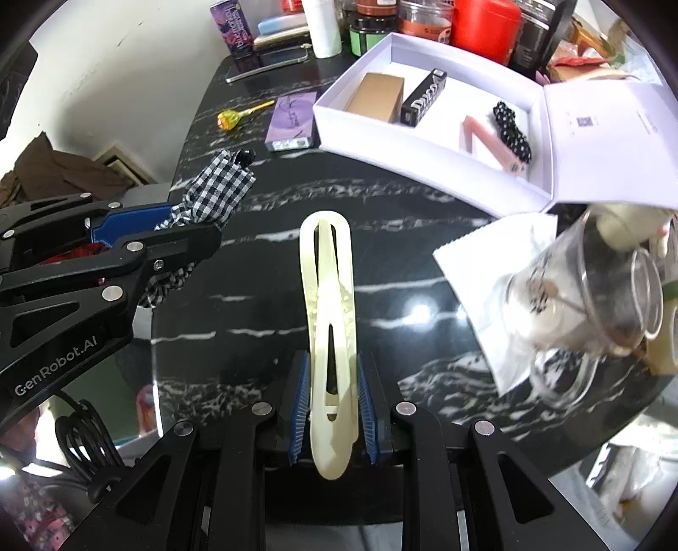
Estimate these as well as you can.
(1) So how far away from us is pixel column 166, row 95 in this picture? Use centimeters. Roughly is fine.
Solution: 42
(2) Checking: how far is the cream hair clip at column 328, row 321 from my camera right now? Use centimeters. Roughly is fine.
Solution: 11
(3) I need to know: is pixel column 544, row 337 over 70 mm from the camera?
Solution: Yes.
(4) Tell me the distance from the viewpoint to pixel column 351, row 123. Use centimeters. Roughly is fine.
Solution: 19
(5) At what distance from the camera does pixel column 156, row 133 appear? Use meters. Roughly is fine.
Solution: 0.53
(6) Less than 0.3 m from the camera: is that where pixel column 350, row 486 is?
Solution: Yes.
